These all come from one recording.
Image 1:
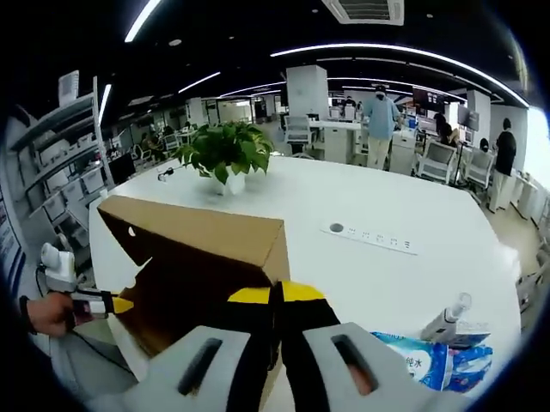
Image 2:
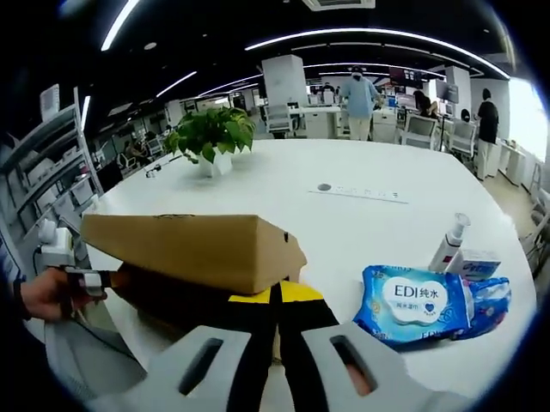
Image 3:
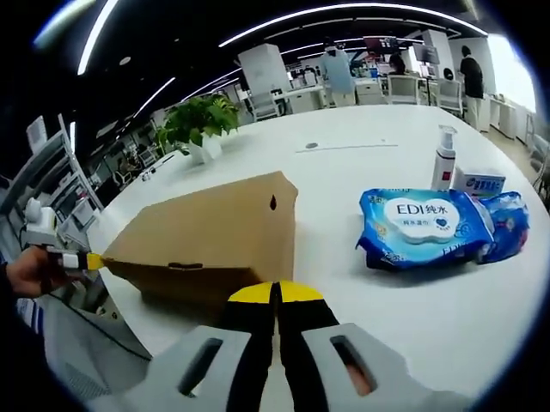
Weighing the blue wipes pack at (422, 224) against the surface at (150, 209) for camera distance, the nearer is the blue wipes pack at (422, 224).
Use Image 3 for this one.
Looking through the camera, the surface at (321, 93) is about 2.74 m away.
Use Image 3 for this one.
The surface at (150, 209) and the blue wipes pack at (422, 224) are 0.40 m apart.
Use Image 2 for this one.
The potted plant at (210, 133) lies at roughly 0.60 m from the camera.
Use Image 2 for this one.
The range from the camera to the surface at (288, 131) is 3.19 m.
